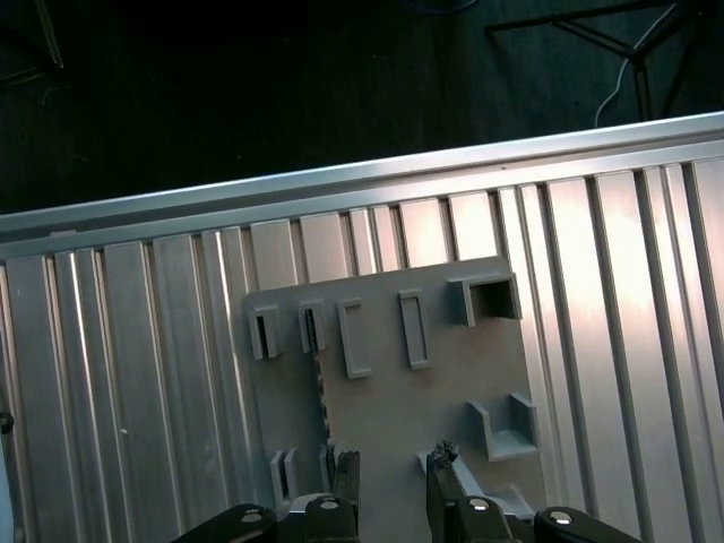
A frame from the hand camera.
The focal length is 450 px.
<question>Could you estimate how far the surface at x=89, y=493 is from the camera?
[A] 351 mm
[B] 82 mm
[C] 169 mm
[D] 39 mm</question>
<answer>[A] 351 mm</answer>
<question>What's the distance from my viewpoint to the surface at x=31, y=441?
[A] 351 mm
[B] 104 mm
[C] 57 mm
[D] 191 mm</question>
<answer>[A] 351 mm</answer>
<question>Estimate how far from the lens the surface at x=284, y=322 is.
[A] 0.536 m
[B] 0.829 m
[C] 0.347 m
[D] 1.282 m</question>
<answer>[C] 0.347 m</answer>
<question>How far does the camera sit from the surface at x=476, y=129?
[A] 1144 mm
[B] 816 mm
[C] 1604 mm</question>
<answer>[A] 1144 mm</answer>
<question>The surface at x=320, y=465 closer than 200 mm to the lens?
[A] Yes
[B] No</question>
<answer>[B] No</answer>
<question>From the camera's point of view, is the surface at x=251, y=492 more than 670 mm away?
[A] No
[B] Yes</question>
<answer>[A] No</answer>
